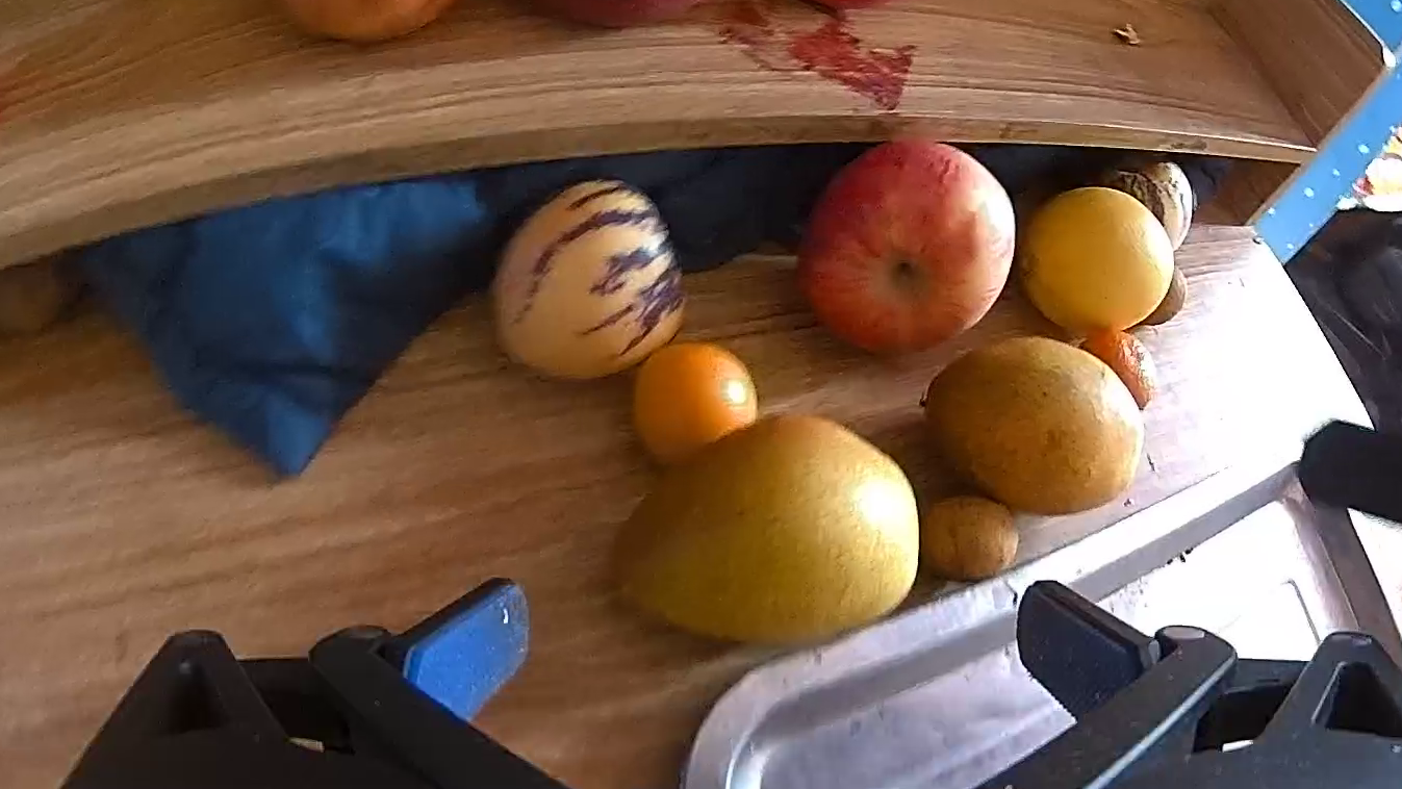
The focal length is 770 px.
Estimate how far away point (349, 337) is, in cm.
18.8
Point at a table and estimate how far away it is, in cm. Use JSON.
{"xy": [195, 512], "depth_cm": 16.9}
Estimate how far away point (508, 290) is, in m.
0.19
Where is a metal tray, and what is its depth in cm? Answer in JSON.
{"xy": [923, 700], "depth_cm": 20.1}
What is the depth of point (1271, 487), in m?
0.27
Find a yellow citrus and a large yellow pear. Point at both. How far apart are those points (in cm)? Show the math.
Yellow citrus: pixel (1097, 259), depth ≈ 25.5 cm
Large yellow pear: pixel (772, 528), depth ≈ 16.9 cm
Gap in the image plane ≈ 14.0 cm
Depth gap = 25.5 - 16.9 = 8.6 cm
Straight-line distance = √(gap in the image plane² + depth gap²) = √(14.0² + 8.6²) = 16.4 cm
